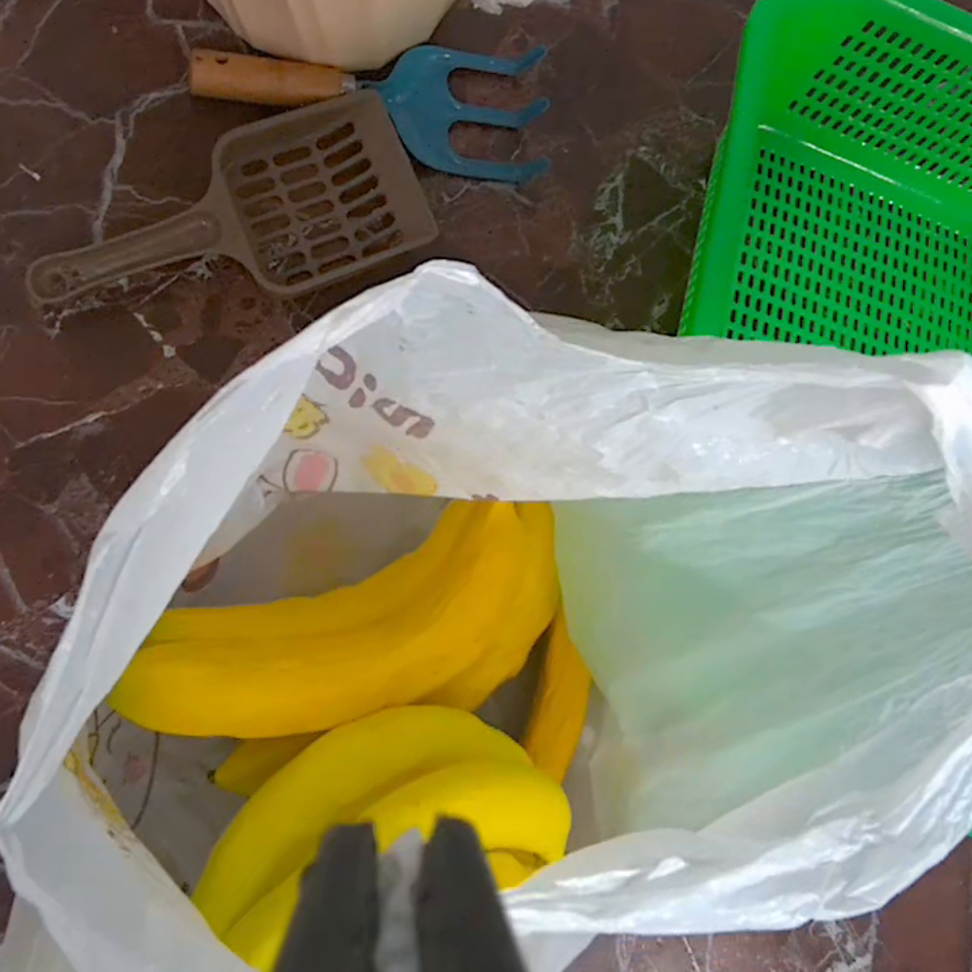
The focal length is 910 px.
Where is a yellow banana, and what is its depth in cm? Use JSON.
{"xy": [290, 681], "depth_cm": 34.1}
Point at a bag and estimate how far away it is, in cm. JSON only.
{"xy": [857, 569], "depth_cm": 24.0}
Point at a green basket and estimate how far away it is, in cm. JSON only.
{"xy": [957, 197], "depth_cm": 55.5}
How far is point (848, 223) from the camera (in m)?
0.55
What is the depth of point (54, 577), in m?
0.41
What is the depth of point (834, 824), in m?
0.21
